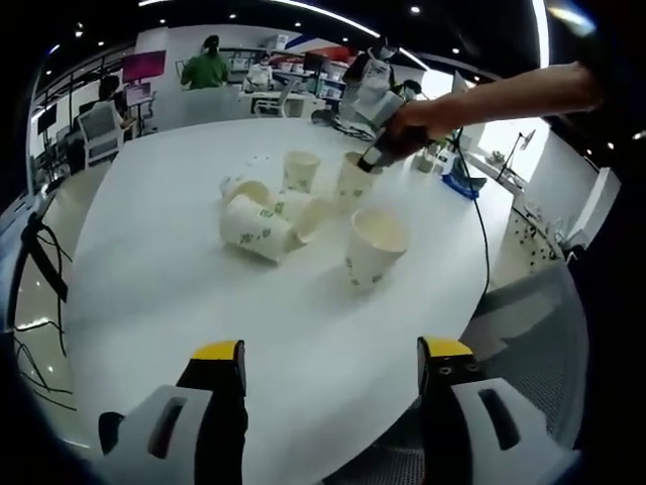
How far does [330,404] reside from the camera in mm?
166

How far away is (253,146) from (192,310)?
22.12 inches

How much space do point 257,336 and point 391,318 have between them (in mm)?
165

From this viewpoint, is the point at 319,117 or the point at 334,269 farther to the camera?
the point at 319,117

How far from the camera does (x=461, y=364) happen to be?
70 millimetres

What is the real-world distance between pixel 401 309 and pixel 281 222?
198 millimetres

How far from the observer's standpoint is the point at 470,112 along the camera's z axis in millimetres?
214

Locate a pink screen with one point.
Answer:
(149, 65)

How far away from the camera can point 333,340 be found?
0.221 metres

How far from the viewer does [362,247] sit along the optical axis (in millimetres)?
219

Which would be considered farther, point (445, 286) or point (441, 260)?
point (441, 260)

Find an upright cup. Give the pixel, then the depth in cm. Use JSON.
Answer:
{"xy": [368, 246], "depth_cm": 21.3}

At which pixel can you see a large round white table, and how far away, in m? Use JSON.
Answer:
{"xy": [151, 273], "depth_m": 0.217}

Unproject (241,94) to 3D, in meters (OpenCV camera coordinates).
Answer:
(-1.151, -1.944, 2.159)

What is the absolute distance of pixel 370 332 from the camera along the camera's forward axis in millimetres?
236

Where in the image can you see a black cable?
[485, 238]

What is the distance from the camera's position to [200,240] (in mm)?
282

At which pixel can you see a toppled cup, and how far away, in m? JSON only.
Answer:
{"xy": [252, 227], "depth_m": 0.249}

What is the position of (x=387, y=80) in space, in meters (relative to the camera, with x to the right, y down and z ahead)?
(0.096, -0.266, 0.269)

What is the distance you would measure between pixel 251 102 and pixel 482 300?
301.3 centimetres

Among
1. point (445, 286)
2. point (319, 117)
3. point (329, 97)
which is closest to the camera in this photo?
point (445, 286)

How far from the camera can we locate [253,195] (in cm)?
30.2
